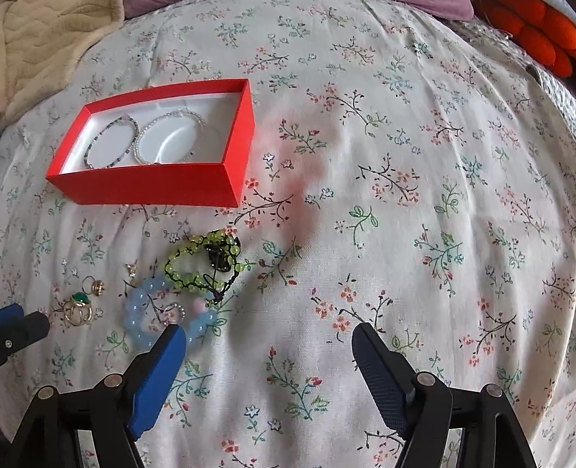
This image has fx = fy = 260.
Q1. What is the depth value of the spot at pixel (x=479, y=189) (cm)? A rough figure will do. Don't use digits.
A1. Twenty centimetres

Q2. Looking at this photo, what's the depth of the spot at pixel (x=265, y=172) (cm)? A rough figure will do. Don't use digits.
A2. Twenty-two centimetres

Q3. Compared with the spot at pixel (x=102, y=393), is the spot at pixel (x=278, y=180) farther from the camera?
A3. Yes

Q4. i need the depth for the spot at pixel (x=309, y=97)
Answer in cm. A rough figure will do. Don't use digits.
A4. Twenty-four centimetres

